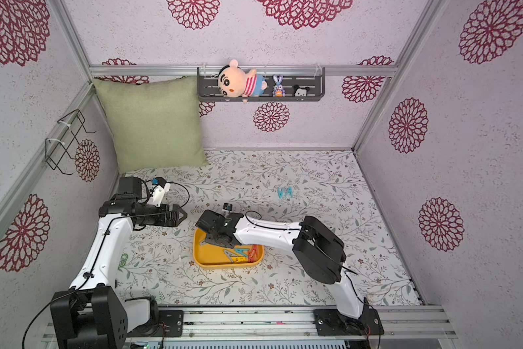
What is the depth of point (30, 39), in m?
0.691
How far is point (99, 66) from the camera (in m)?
0.945
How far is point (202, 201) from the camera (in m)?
1.048
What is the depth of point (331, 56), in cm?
93.9
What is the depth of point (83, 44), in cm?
88.8
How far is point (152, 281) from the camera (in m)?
0.839
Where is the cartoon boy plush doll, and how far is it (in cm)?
(233, 81), 85.8 cm
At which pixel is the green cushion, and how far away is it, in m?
(156, 125), 0.985 m
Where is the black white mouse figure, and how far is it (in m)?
(299, 91), 0.937 m
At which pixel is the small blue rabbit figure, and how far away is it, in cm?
(279, 90), 92.0 cm
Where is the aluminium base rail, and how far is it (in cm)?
(332, 320), 75.7 cm
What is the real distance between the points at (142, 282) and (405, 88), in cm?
120.9
